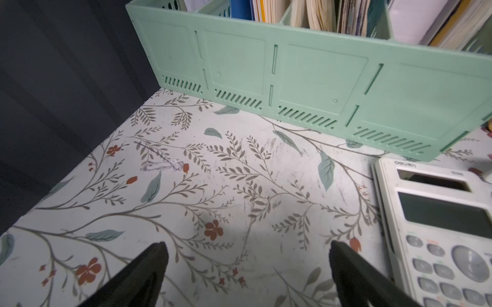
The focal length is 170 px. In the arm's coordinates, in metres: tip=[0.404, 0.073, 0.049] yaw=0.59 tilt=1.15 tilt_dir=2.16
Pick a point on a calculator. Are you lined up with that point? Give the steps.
Calculator: pixel (434, 201)
Where the gripper would land if lowered vertically: (246, 262)
Offset right in the picture ≈ 0.142 m
Offset up in the picture ≈ 0.034 m
Picture right, in the arm's axes = (cos(yaw), sin(yaw)) = (cos(0.59), sin(0.59)) = (0.831, 0.556)
Picture up, in the arm's axes = (-sin(yaw), cos(yaw)) = (-0.556, 0.831)
Move = offset right × picture right + offset up × picture up = 0.142 × (0.831, 0.556) + 0.034 × (-0.556, 0.831) = (0.099, 0.107) m
New position = tip + move = (0.404, 0.073) + (0.099, 0.107) = (0.503, 0.180) m
Length of the move = √(0.099² + 0.107²) = 0.146 m
Lined up (within 0.02 m)? 0.146 ≥ 0.02, so no
